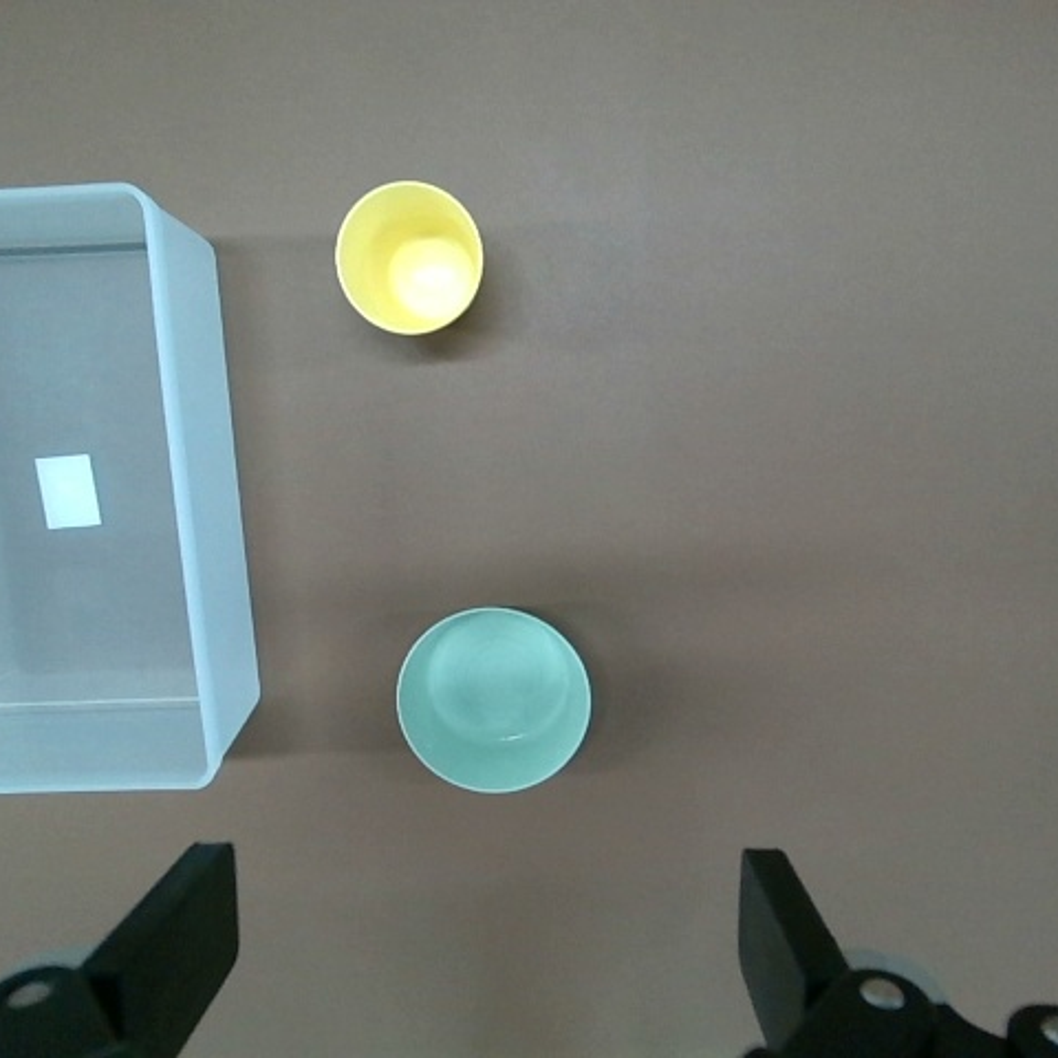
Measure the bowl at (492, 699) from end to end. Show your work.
Actual size ≈ 12.4 cm
Endpoints: (397, 699), (591, 699)
Apparent size = 591 - 397 = 194 px
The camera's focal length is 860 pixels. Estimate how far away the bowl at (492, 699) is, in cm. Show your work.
Distance from the camera = focal length * actual size / apparent size = 860 * 12.4 / 194 = 55.0 cm
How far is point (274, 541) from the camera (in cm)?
55.5
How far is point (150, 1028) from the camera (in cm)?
11.8
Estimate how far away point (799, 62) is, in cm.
50.0
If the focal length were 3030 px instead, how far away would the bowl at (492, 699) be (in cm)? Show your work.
Distance from the camera = focal length * actual size / apparent size = 3030 * 12.4 / 194 = 193.7 cm
